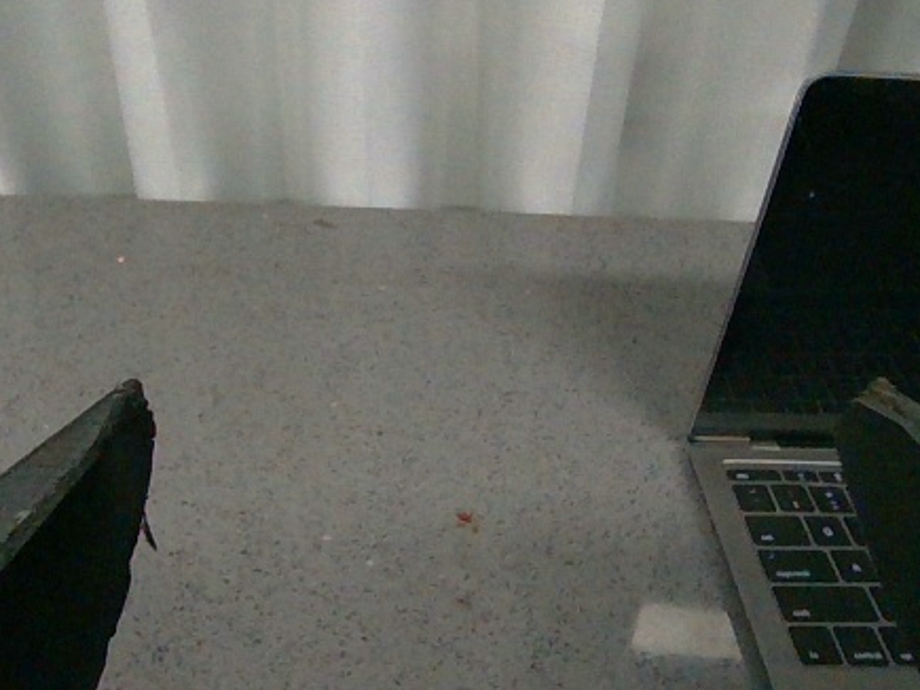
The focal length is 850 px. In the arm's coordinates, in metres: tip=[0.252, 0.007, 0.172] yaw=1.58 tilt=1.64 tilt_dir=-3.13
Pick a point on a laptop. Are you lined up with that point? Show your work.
Laptop: pixel (897, 352)
Spot straight below the gripper: below the picture
Error right in the picture: about 0.219 m
Error up in the picture: about 0.246 m
Picture right, in the arm's axes = (cos(yaw), sin(yaw)) = (cos(1.58), sin(1.58)) = (-0.009, 1.000)
Picture up, in the arm's axes = (-sin(yaw), cos(yaw)) = (-1.000, -0.009)
Move = error right * picture right + error up * picture up = 0.219 * (-0.009, 1.000) + 0.246 * (-1.000, -0.009) = (-0.248, 0.217) m
Goal = tip + move = (0.252, 0.007) + (-0.248, 0.217) = (0.004, 0.224) m
Length of the move = sqrt((-0.248)^2 + 0.217^2) = 0.330 m
Lined up (within 0.02 m)? 0.330 >= 0.02, so no
